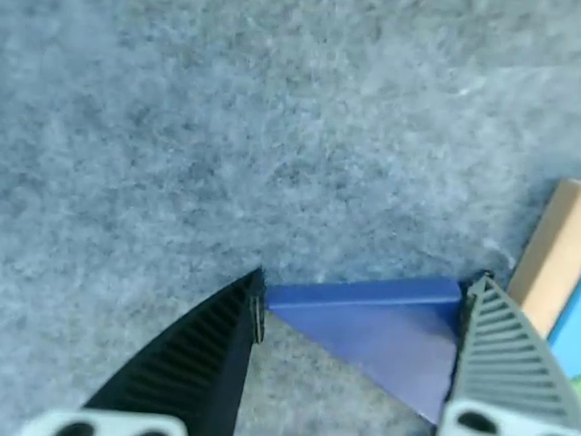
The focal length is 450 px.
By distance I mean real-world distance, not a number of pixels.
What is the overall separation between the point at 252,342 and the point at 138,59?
0.236ft

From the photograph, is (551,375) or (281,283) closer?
(551,375)

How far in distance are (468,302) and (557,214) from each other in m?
0.03

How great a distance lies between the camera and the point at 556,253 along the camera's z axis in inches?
3.99

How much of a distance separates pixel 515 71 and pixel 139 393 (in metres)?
0.10

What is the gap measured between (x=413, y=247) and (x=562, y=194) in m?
0.03

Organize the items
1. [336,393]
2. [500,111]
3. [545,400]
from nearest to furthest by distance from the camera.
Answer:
[545,400], [500,111], [336,393]

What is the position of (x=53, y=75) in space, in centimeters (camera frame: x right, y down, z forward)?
(-5.1, -3.0, 9.8)

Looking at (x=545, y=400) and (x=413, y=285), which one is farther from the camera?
(x=413, y=285)

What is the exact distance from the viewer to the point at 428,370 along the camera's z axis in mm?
112

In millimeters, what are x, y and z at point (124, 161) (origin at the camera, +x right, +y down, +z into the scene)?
(-38, -13, 104)

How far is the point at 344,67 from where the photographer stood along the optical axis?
0.10 meters

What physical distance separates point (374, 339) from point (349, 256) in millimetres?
20

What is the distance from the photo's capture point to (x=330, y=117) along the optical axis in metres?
0.10

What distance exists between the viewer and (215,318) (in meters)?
0.10

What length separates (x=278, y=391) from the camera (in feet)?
0.42

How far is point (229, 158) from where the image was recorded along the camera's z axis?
4.06 inches

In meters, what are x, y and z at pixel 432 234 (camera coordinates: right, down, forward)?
(0.034, 0.004, 0.109)

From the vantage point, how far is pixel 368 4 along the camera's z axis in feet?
0.30

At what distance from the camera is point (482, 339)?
3.65 inches

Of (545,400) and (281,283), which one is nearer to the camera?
(545,400)

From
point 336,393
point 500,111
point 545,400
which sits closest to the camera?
point 545,400
